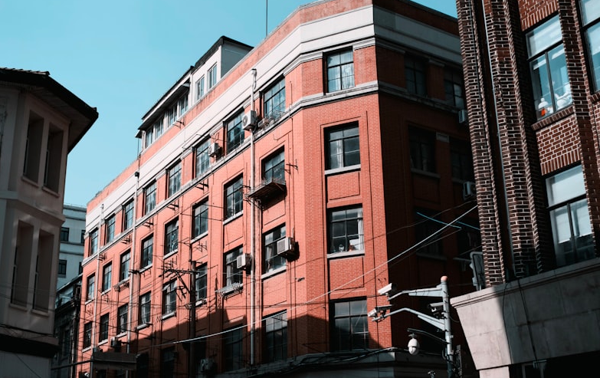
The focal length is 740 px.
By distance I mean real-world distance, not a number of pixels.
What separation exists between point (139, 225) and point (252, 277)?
17049 mm

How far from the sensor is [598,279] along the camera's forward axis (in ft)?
49.0

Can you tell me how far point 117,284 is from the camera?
50.9 meters

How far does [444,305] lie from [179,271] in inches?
646

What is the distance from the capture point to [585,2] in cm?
1701

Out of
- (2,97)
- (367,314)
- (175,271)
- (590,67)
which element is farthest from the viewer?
(175,271)

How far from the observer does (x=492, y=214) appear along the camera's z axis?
1820 cm

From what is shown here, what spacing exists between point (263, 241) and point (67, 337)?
32475 millimetres

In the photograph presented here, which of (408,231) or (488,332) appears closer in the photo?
(488,332)

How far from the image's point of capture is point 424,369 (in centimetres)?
2876

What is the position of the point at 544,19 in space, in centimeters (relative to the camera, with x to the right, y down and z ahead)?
(583, -404, 1795)

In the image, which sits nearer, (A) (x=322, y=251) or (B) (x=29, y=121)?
(B) (x=29, y=121)

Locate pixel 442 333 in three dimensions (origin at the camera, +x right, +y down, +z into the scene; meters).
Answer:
(5.75, 5.85, 29.91)

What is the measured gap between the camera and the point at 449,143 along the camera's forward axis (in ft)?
111

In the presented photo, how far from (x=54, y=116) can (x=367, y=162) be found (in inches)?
502

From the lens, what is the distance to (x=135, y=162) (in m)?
52.2

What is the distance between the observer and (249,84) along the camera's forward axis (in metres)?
38.0

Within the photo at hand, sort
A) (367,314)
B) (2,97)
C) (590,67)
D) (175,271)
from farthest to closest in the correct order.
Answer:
(175,271) > (367,314) > (2,97) > (590,67)

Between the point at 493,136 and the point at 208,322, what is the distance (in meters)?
23.2

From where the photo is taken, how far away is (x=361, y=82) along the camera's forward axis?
32.5 metres

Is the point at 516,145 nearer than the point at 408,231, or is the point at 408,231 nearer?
the point at 516,145

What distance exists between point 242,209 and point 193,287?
6.01 metres

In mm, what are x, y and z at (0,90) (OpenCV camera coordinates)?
(-9848, -3253, 23988)
